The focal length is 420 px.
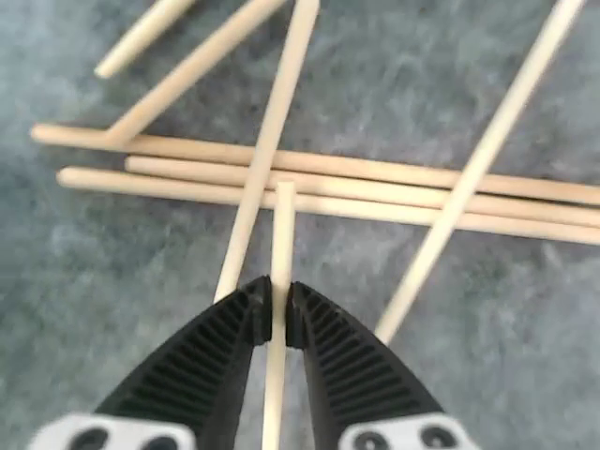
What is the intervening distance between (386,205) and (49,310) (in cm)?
11.5

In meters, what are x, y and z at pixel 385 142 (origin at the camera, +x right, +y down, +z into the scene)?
(0.024, -0.026, 0.132)

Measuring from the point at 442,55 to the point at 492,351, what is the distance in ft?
0.34

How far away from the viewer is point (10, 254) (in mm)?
134

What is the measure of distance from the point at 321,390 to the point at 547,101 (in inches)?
4.35

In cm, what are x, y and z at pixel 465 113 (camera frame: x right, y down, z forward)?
(4.8, -3.5, 13.1)

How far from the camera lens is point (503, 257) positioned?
145mm

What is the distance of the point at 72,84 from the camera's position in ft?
0.40

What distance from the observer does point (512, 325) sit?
0.501 ft

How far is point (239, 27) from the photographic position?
4.60 inches

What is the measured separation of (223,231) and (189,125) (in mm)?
34

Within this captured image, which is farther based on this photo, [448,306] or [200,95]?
[448,306]

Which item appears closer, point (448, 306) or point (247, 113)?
point (247, 113)

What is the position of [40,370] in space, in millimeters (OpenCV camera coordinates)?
(-92, 50, 145)

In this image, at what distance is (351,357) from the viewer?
98mm

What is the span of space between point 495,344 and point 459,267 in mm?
34

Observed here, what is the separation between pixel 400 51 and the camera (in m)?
0.12

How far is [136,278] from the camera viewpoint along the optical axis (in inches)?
5.46

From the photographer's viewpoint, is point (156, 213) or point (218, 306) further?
point (156, 213)

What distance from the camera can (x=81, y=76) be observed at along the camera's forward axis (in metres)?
0.12

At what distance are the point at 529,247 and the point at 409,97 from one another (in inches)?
2.60
